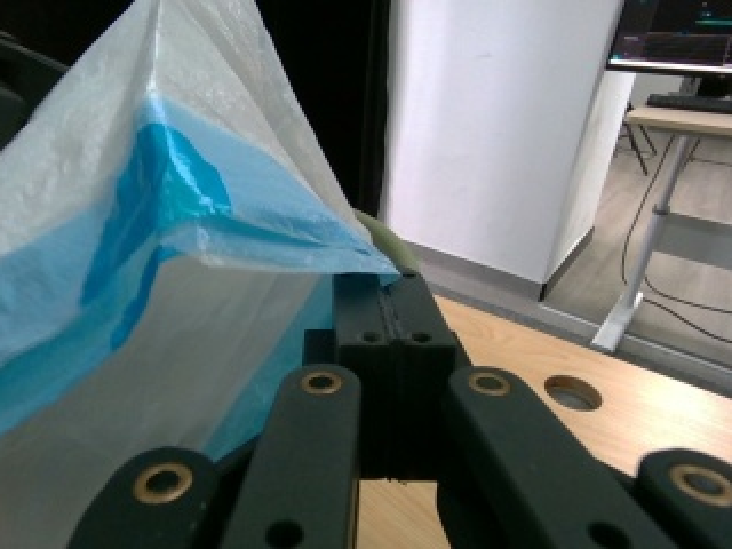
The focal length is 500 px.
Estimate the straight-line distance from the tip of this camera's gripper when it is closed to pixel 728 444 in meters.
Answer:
0.450

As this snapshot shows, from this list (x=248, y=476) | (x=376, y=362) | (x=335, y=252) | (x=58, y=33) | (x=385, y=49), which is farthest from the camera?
(x=385, y=49)

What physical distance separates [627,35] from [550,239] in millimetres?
668

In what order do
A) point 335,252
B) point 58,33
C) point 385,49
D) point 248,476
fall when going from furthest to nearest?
point 385,49 > point 58,33 > point 335,252 > point 248,476

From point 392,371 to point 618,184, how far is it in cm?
368.6

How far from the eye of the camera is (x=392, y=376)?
8.1cm

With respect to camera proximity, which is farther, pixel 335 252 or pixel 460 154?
pixel 460 154

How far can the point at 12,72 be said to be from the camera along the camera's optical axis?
17.0cm

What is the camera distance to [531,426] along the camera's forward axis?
63mm

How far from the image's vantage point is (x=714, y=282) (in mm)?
2126

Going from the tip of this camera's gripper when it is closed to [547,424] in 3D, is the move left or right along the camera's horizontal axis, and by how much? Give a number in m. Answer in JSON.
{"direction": "right", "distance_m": 0.022}

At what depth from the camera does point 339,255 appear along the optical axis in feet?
0.362

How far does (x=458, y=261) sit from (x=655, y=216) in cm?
67.5

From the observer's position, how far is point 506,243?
1.902 m

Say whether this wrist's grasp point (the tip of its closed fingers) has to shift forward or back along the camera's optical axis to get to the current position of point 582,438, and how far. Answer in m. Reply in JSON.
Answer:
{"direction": "forward", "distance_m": 0.306}

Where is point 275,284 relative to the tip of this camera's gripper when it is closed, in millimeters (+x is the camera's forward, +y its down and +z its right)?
(13, -4, -24)

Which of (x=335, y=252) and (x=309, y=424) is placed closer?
(x=309, y=424)

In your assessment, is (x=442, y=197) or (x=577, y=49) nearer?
(x=577, y=49)

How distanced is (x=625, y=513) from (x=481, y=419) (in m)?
0.019

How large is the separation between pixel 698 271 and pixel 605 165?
608 millimetres

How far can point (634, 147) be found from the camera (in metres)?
3.984

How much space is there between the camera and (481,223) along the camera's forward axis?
6.289 feet

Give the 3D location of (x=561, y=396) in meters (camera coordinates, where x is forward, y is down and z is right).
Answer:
(0.466, 0.112, 0.177)

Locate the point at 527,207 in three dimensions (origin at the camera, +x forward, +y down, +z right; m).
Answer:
(1.818, -0.241, 0.572)

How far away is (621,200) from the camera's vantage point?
9.965 ft

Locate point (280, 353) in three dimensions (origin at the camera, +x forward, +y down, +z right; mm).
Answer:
(124, 20, -22)

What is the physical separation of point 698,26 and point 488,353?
1467 mm
